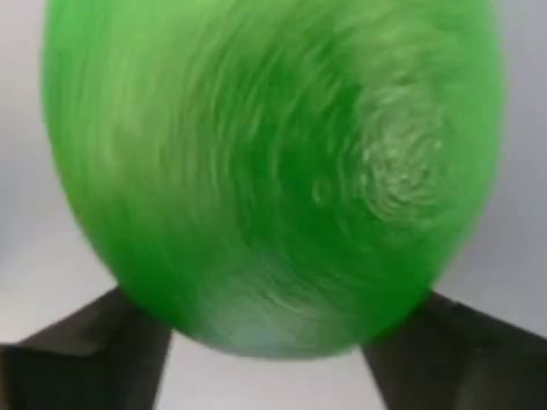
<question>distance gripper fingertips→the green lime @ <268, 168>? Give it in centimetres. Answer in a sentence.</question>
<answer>The green lime @ <268, 168> is located 5.6 centimetres from the end effector's fingertips.</answer>
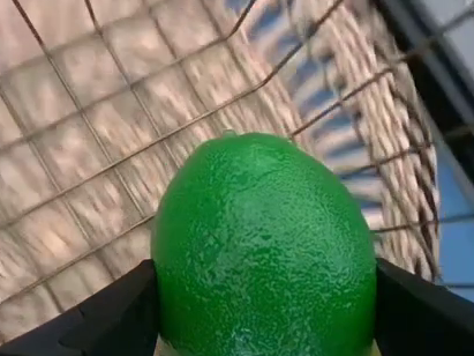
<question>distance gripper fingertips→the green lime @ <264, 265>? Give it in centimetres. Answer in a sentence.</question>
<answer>The green lime @ <264, 265> is located 2.9 centimetres from the end effector's fingertips.</answer>
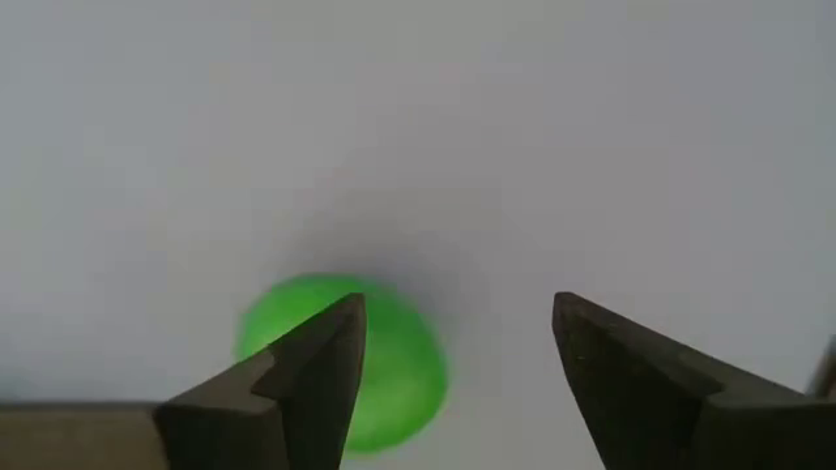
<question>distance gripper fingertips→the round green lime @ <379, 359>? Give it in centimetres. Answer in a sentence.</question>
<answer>The round green lime @ <379, 359> is located 6.2 centimetres from the end effector's fingertips.</answer>
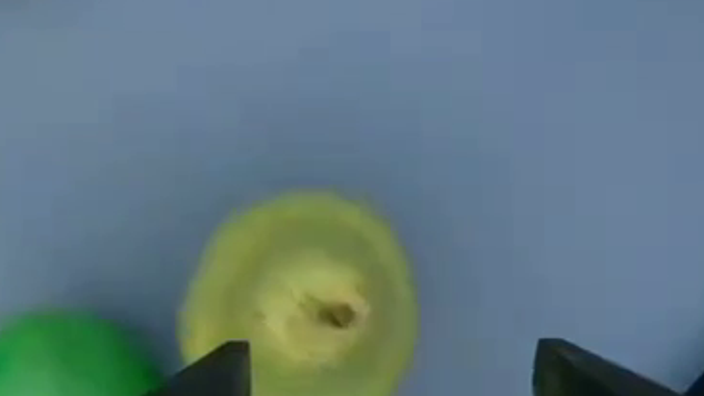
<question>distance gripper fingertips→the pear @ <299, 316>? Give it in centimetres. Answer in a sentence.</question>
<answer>The pear @ <299, 316> is located 10.9 centimetres from the end effector's fingertips.</answer>
